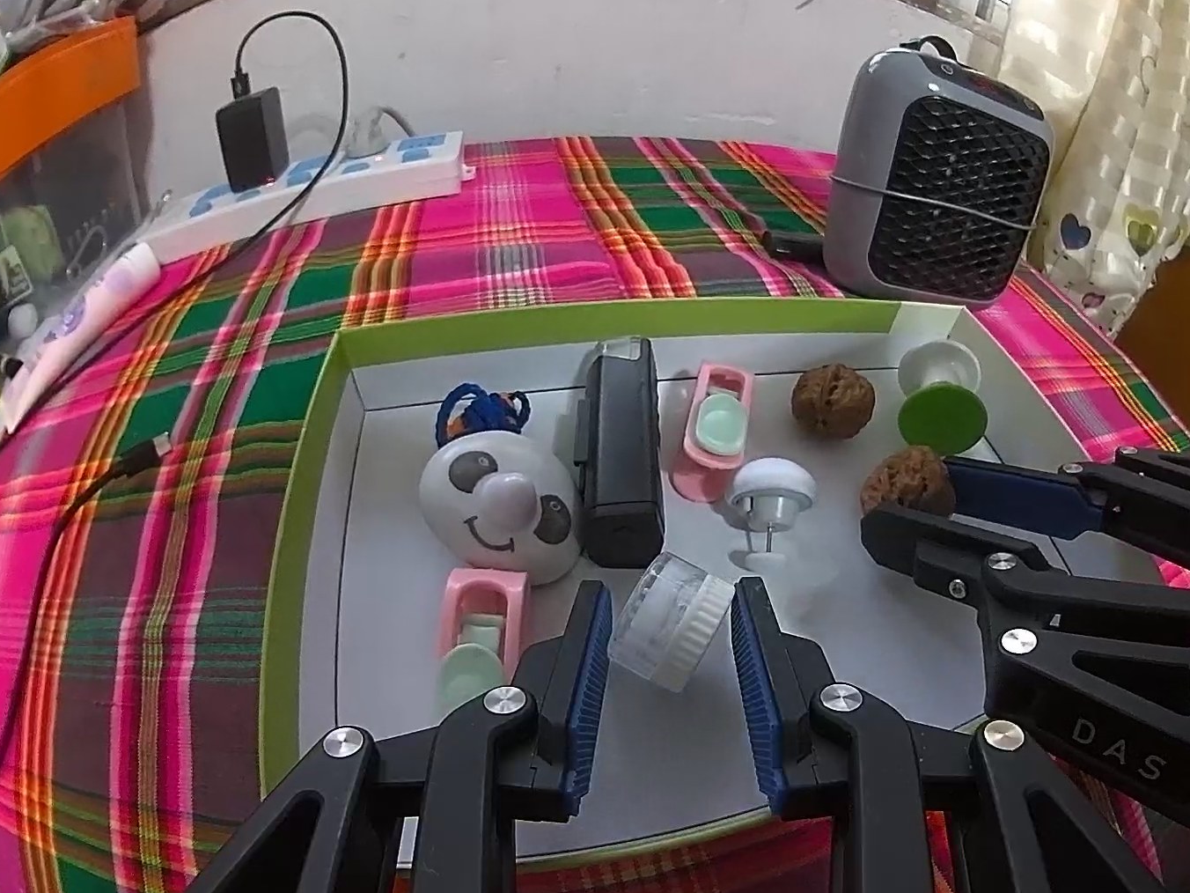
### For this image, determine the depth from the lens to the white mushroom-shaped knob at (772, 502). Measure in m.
0.140

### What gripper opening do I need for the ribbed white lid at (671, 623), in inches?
0.7

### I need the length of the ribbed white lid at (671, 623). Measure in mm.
26

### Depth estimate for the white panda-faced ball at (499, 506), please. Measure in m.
0.122

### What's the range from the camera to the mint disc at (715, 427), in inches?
5.9

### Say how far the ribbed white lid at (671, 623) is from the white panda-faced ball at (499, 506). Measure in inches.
2.0

